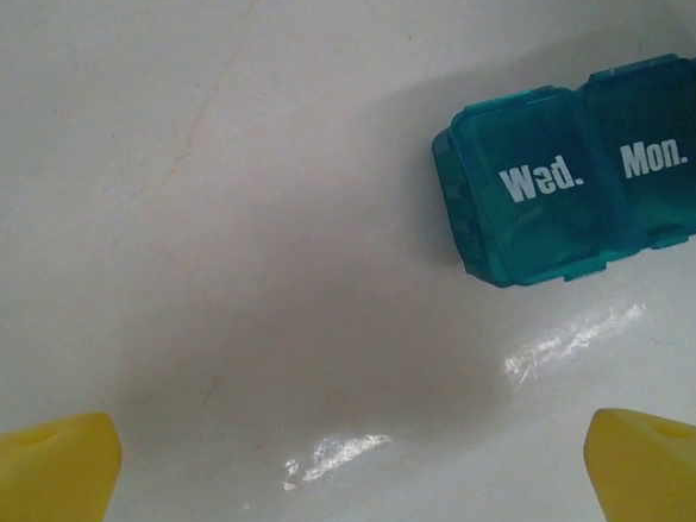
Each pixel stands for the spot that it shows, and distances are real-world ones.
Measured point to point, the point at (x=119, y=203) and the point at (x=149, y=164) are 1.2 cm apart.
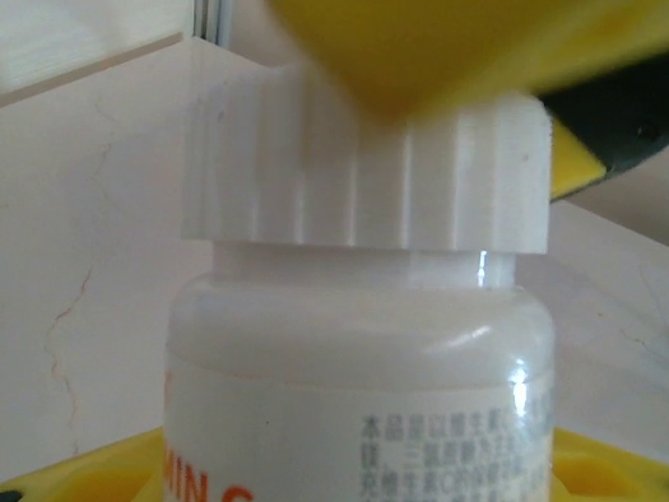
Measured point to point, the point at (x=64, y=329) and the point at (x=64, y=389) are 4.5 cm apart.
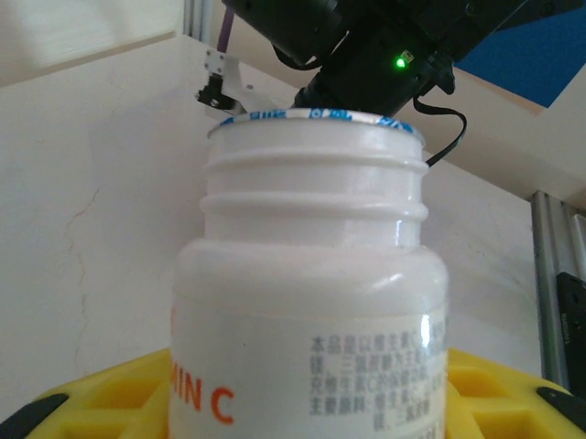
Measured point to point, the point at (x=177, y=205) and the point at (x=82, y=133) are 16.1 cm apart.
